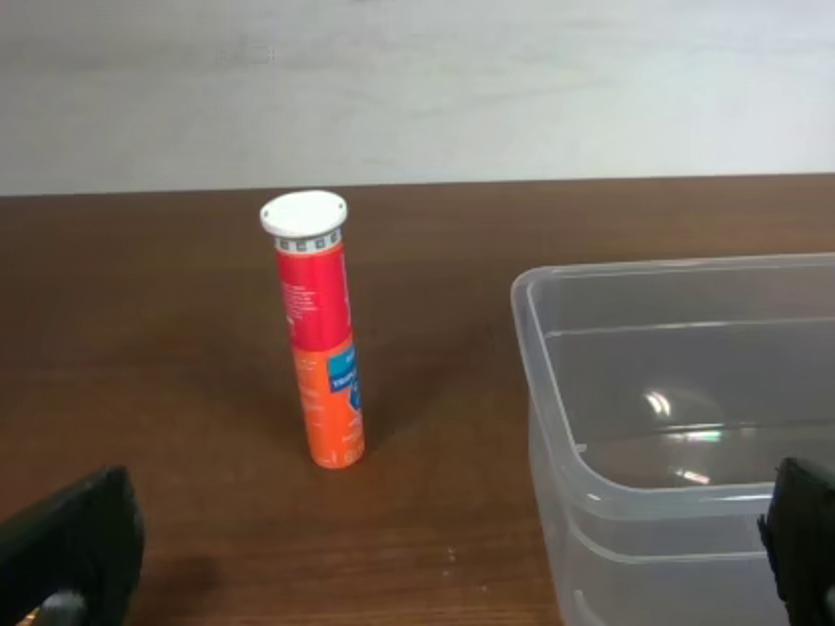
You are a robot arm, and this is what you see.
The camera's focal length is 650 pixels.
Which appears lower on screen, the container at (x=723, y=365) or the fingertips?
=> The fingertips.
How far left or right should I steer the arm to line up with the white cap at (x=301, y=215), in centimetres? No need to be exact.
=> 6 cm to the left.
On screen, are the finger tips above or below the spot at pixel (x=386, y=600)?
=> Above.
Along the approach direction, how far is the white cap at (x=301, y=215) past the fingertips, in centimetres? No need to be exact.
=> About 17 cm.
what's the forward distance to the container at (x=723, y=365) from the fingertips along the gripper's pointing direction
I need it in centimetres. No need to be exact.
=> About 20 cm.
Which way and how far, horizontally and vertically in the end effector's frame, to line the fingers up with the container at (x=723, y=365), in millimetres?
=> 132 mm to the right, then 114 mm down.
